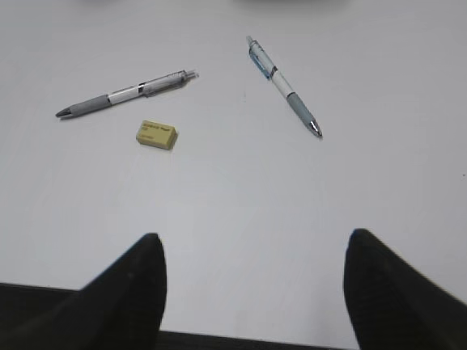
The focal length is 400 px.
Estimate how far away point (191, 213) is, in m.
0.357
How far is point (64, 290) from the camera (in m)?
0.334
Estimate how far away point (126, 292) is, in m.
0.088
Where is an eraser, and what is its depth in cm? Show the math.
Location: (157, 135)
Opposite edges: (138, 131), (176, 139)
Size in pixels = sqrt((176 - 138)^2 + (139 - 131)^2) = 39 px
Physical size ≈ 3.7 cm
Distance = focal length * physical size / size in pixels = 400 * 3.7 / 39 = 37.9 cm
